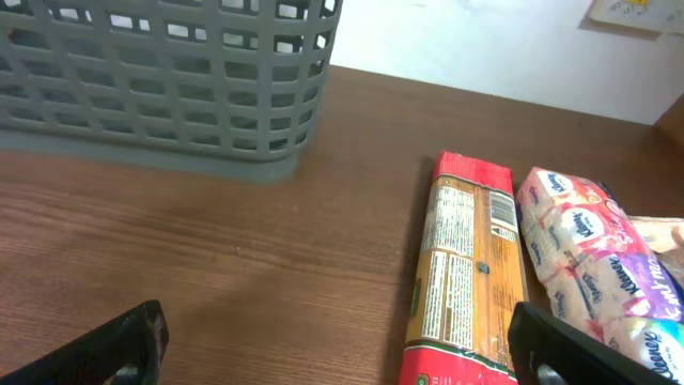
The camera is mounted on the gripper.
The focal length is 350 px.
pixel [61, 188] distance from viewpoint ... 29.9 cm
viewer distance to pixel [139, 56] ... 24.2 cm
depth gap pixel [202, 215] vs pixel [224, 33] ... 6.9 cm
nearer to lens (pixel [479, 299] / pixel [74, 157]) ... pixel [479, 299]
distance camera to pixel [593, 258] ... 25.6 cm
